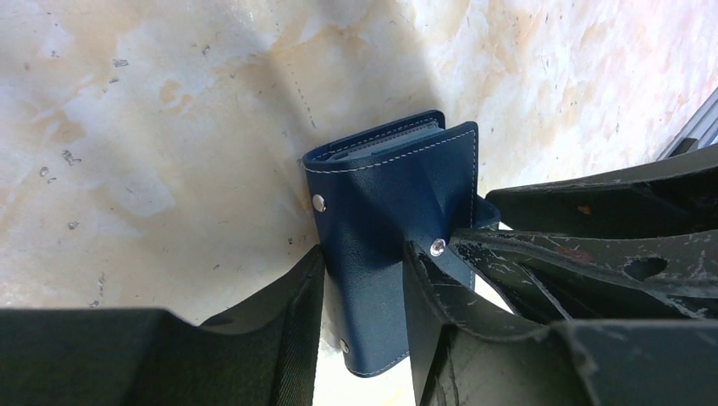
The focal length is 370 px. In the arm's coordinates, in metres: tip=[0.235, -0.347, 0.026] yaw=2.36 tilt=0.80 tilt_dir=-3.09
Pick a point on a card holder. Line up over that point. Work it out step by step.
Card holder: at (392, 175)
Spot straight below the gripper: (365, 250)
Error right in the picture ≈ 0.006 m
Error up in the picture ≈ 0.033 m
Picture right, in the arm's axes = (cos(yaw), sin(yaw)) = (cos(2.36), sin(2.36)) = (-0.710, 0.704)
Picture up, in the arm's axes = (-sin(yaw), cos(yaw)) = (-0.704, -0.710)
Move = error right · picture right + error up · picture up = 0.006 · (-0.710, 0.704) + 0.033 · (-0.704, -0.710) = (-0.027, -0.019) m
New position = tip + move = (0.235, -0.347) + (-0.027, -0.019) = (0.208, -0.366) m
Distance to move = √((-0.027)² + (-0.019)²) = 0.033 m
Lined up already (within 0.02 m)? 0.033 ≥ 0.02, so no
